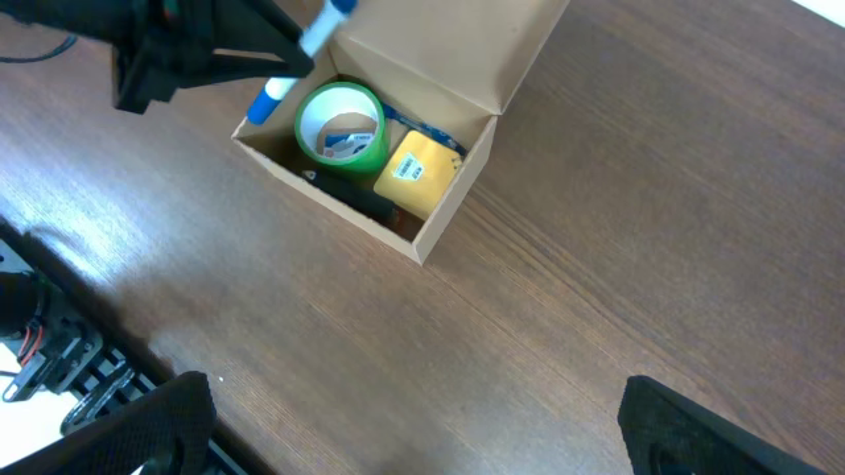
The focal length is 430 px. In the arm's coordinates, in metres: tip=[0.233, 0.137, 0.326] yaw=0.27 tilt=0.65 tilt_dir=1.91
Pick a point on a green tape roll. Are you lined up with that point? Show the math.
Green tape roll: pixel (341, 98)
Where the gripper would land if lowered straight down: (437, 345)
Gap right in the picture ≈ -0.099 m
Gap up in the picture ≈ 0.250 m
Picture right, in the arm's axes = (cos(yaw), sin(yaw)) = (cos(0.27), sin(0.27)) = (0.964, 0.267)
Picture up, in the arm's axes = (-sin(yaw), cos(yaw)) = (-0.267, 0.964)
Move = gap right * picture right + gap up * picture up = -0.099 * (0.964, 0.267) + 0.250 * (-0.267, 0.964) = (-0.162, 0.215) m
Goal = tip + move = (0.233, 0.137) + (-0.162, 0.215) = (0.071, 0.352) m
Length of the move = sqrt((-0.162)^2 + 0.215^2) = 0.269 m
Lined up (within 0.02 m)? 0.269 >= 0.02, so no
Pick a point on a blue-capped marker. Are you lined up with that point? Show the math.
Blue-capped marker: pixel (273, 94)
Where the gripper would land if lowered straight down: (437, 345)
Gap right in the picture ≈ -0.111 m
Gap up in the picture ≈ 0.174 m
Picture right, in the arm's axes = (cos(yaw), sin(yaw)) = (cos(0.27), sin(0.27)) = (0.964, 0.267)
Picture up, in the arm's axes = (-sin(yaw), cos(yaw)) = (-0.267, 0.964)
Move = gap right * picture right + gap up * picture up = -0.111 * (0.964, 0.267) + 0.174 * (-0.267, 0.964) = (-0.153, 0.138) m
Goal = tip + move = (0.233, 0.137) + (-0.153, 0.138) = (0.080, 0.275) m
Length of the move = sqrt((-0.153)^2 + 0.138^2) = 0.206 m
Lined up (within 0.02 m)? 0.206 >= 0.02, so no
